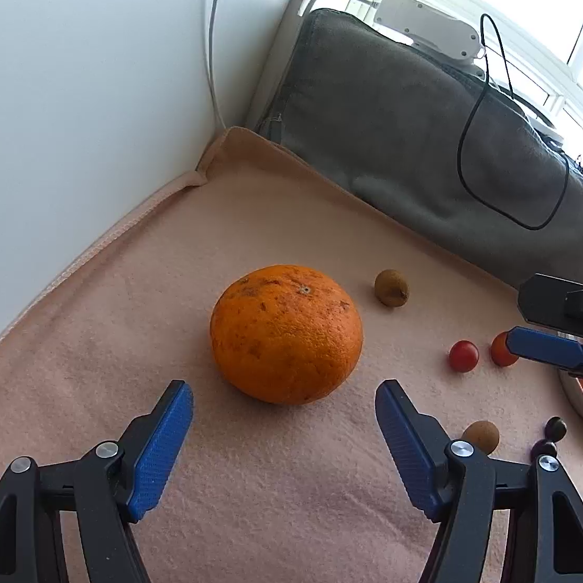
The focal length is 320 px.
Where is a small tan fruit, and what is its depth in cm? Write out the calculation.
Location: (391, 286)
Edge pixels: (391, 269), (391, 306)
Size in the image = 306 − 269 = 37 px
Physical size ≈ 2.8 cm
Depth = focal length × physical size ÷ size in the image = 320 × 2.8 ÷ 37 = 24.2 cm
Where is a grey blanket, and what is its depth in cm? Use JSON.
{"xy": [367, 109], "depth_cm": 28.2}
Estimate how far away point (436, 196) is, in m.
0.31
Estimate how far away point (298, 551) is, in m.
0.10
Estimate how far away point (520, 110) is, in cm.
22.0
